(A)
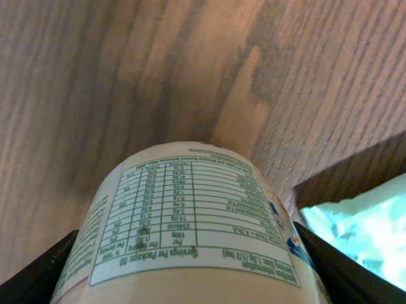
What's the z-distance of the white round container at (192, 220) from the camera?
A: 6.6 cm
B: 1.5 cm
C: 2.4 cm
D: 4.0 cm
A
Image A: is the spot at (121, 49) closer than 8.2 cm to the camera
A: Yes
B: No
B
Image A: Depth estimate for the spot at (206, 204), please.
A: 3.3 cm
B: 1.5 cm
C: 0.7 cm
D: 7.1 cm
D
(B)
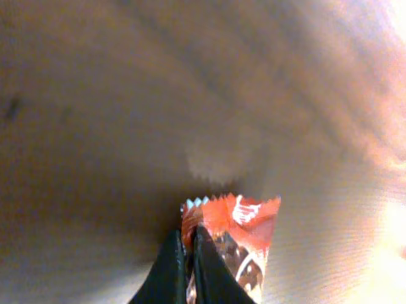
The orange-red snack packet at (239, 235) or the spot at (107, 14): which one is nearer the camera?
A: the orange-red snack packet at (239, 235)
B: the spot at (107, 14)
B
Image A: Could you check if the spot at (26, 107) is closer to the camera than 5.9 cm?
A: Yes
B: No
B
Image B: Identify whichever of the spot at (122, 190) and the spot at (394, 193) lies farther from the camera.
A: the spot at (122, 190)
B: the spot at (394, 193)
B
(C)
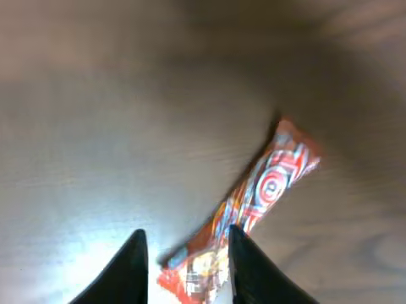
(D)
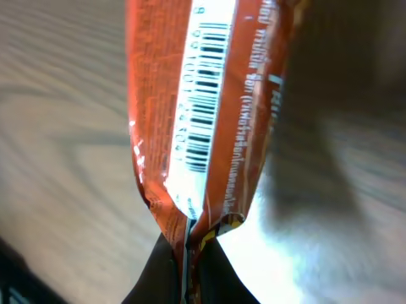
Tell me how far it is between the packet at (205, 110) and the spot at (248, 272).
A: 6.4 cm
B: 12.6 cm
B
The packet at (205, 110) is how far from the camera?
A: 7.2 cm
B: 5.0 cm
A
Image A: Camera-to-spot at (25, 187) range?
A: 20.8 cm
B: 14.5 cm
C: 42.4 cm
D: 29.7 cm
B
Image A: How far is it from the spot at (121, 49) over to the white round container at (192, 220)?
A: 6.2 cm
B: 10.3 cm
B
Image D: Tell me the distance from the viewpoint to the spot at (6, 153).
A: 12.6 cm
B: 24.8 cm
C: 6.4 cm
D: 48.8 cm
B
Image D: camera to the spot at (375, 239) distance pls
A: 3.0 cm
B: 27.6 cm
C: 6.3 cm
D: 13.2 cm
D
